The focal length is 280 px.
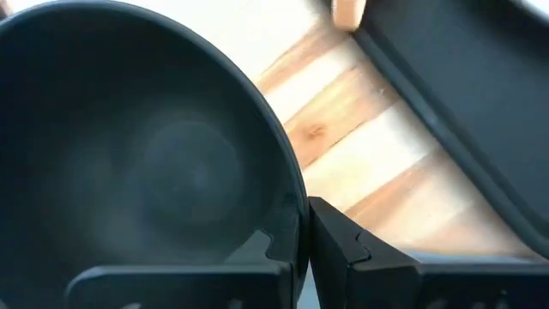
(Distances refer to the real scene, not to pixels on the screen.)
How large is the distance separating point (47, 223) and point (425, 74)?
26.0cm

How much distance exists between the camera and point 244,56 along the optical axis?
0.246 meters

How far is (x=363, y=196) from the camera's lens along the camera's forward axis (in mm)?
232

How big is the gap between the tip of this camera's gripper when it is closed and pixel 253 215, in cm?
3.8

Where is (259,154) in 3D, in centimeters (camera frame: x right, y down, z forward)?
(-0.8, -0.1, 13.2)

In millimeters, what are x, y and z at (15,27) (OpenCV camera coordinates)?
(-90, -45, 95)

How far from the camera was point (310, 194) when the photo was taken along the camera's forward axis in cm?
24.1

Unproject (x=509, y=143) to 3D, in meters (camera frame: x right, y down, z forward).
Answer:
(0.173, -0.010, 0.203)

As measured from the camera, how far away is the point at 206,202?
5.94 inches

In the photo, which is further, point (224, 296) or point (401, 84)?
point (401, 84)

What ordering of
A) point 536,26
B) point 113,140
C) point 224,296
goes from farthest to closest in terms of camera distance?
point 536,26 > point 113,140 > point 224,296

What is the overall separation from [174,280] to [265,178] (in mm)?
98

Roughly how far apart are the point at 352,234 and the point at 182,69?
0.324 ft

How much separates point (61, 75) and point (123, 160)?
5.0 centimetres

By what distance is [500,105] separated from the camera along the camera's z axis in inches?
7.99

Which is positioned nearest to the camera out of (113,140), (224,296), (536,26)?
(224,296)

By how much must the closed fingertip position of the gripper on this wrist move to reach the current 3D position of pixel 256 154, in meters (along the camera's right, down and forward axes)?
(-0.020, -0.020, 0.024)

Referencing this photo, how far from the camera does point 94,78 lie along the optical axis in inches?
4.92

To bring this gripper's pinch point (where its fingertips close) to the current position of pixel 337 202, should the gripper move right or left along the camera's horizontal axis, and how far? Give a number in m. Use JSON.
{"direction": "right", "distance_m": 0.042}

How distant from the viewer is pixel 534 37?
7.66 inches

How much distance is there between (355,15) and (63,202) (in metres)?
0.213

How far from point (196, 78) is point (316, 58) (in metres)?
0.136

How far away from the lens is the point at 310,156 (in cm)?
24.0

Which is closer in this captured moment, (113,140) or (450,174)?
(113,140)

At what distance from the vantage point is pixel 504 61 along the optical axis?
200 millimetres

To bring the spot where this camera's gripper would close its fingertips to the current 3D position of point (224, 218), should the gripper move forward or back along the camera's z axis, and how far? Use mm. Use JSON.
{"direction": "forward", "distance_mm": 39}
